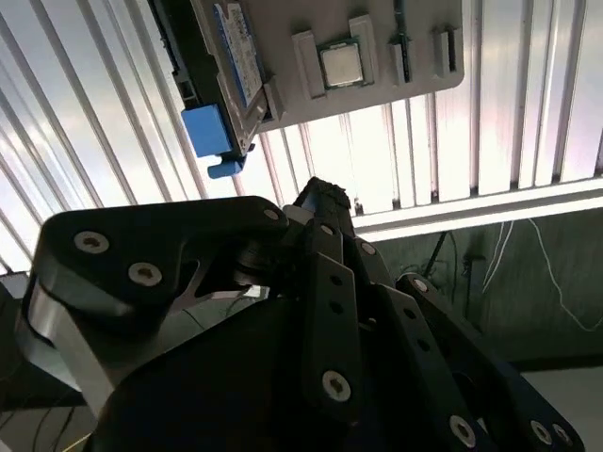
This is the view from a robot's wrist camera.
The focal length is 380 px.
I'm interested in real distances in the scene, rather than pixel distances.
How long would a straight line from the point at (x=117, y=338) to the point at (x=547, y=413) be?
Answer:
95 millimetres
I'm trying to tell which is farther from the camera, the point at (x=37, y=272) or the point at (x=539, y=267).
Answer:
The point at (x=539, y=267)
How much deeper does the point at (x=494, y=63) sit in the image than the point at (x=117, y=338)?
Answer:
254 millimetres
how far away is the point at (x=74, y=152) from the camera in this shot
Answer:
383 millimetres
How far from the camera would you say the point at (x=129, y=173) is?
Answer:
392 millimetres
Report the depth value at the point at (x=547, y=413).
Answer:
84 millimetres
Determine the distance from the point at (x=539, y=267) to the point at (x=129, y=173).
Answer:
1560 millimetres
